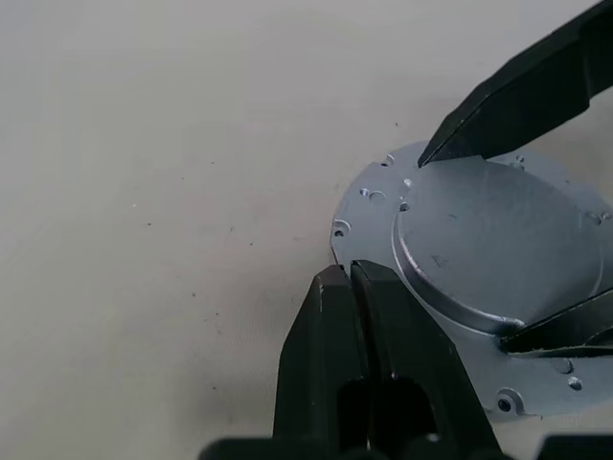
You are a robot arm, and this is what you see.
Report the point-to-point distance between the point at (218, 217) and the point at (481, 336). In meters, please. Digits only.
0.099
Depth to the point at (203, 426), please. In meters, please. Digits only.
0.105
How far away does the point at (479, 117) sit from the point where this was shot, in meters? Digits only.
0.124
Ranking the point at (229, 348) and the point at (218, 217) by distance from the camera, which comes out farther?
point at (218, 217)
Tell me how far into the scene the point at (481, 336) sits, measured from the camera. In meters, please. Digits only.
0.104
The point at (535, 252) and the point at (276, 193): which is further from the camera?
point at (276, 193)
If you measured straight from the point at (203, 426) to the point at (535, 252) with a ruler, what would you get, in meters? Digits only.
0.107
